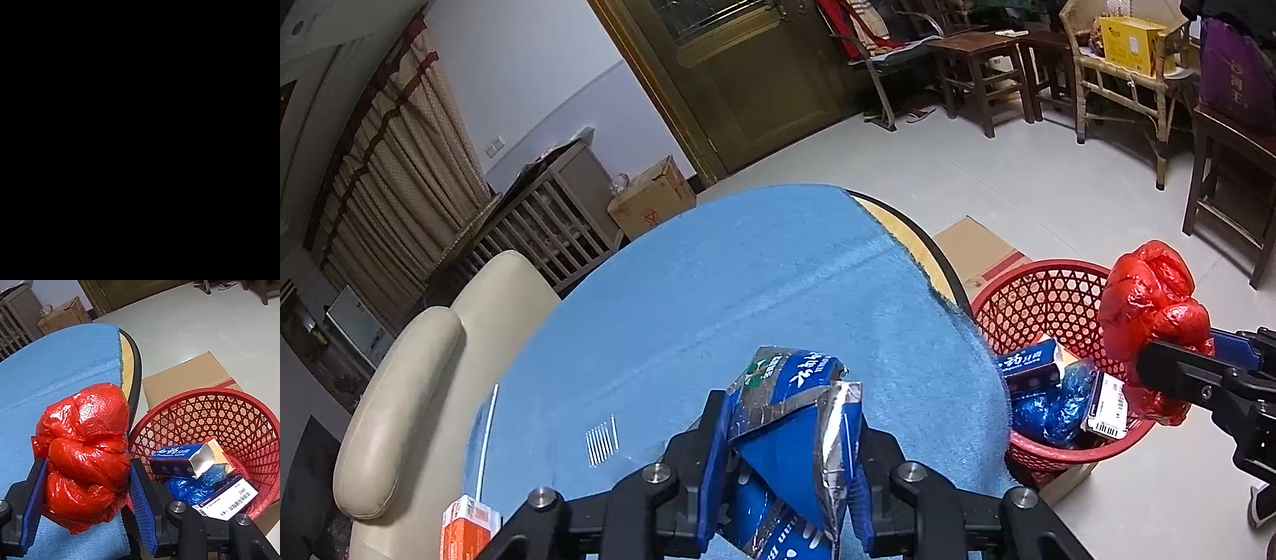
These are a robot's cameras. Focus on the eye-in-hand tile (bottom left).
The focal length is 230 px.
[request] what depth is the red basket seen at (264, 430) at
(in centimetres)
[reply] 30.9 centimetres
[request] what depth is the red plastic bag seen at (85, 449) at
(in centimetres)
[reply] 9.5 centimetres
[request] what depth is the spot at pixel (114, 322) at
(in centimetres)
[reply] 224.6 centimetres
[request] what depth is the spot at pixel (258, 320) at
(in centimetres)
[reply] 136.6 centimetres
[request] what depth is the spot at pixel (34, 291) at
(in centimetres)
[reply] 219.7 centimetres
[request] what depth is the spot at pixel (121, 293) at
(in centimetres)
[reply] 241.3 centimetres
